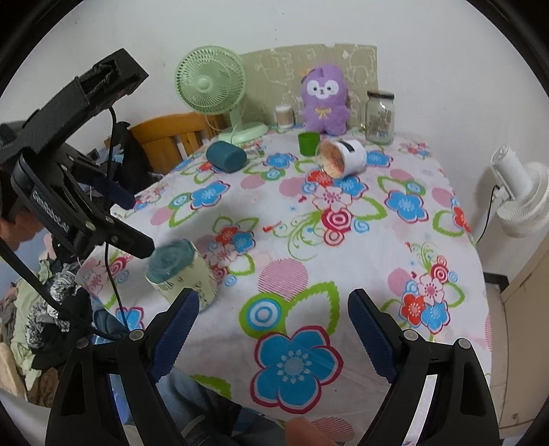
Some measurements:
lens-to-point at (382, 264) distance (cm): 23.3
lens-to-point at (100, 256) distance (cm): 33.5
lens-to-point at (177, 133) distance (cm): 79.7
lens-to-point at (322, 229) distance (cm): 29.1
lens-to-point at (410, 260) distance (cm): 22.8
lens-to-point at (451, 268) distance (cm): 20.2
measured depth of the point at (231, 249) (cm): 29.2
